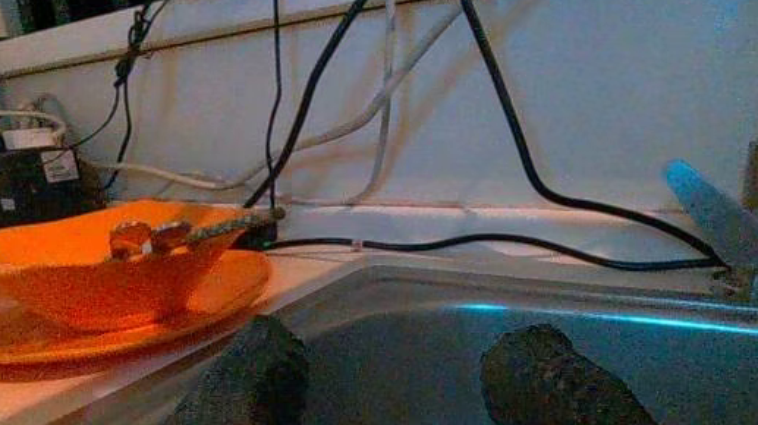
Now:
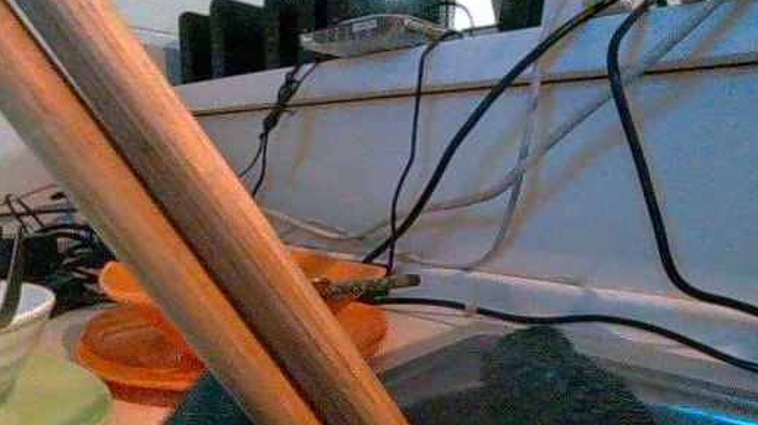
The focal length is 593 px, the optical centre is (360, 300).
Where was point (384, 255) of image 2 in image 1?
[265, 199]
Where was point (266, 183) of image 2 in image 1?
[135, 138]
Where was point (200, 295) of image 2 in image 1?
moved
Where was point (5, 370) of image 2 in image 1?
out of view
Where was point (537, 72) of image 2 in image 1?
out of view
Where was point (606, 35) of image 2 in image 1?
out of view
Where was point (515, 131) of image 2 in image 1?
[378, 55]
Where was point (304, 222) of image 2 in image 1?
[180, 174]
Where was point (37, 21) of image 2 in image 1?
out of view
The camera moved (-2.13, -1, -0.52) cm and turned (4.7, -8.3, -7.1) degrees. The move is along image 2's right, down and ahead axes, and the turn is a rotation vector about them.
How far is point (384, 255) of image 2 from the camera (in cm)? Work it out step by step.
Match in image 1: (265, 199)
Lens distortion: small
Without the rotation = (265, 199) rotated by (-4.7, 8.3, 7.1) degrees = (362, 244)
Disparity in x = 362 - 384 = -22 px
Pixels from centre = 362 - 360 = 2 px
Depth = (focal length × move right - pixels from centre × move ahead) / disparity = (593 × (-2.13) - 2 × (-0.52)) / (-22) = (-1263.09 - (-1.04)) / (-22) = -1262.05 / (-22) = 57.4 cm
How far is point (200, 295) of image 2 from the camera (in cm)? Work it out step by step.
Match in image 1: it moved, so can't triangulate
Depth ≈ 7.5 cm
